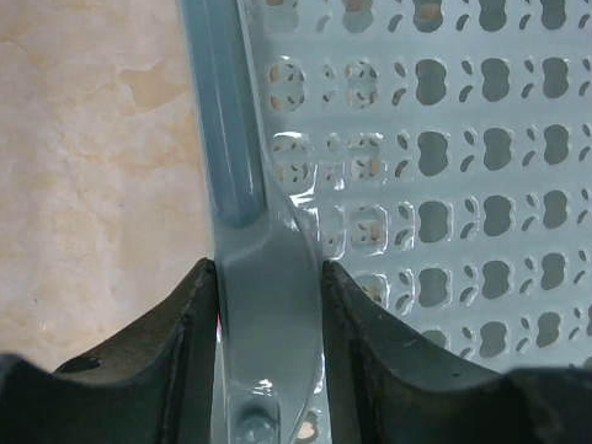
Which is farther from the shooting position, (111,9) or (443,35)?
(111,9)

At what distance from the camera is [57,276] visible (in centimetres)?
32.7

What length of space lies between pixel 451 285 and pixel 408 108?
62 mm

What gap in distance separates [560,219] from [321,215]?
9.2cm

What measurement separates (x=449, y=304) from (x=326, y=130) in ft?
0.242

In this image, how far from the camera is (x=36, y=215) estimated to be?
31.8 centimetres

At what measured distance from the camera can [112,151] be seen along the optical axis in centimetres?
31.5

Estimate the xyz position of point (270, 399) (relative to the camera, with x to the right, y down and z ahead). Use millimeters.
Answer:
(-8, 53, 144)

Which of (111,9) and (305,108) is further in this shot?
(111,9)

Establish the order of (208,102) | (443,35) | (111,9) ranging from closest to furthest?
(208,102)
(443,35)
(111,9)

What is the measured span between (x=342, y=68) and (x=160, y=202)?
0.211 metres

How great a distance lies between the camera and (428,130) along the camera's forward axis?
0.158m

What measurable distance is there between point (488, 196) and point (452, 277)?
3.0 cm

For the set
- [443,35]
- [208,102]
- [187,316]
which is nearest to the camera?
[187,316]

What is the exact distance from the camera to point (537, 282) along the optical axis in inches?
6.98

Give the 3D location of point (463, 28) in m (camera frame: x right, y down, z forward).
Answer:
(0.054, -0.063, 0.157)

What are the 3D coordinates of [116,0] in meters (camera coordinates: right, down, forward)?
(-0.115, -0.142, 0.297)

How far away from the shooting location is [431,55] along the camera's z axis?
15.5 cm

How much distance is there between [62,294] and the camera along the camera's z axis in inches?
13.00

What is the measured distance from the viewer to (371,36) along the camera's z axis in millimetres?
147

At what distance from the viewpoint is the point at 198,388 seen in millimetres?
104

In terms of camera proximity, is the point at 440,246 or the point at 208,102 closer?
the point at 208,102

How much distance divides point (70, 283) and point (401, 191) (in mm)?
263
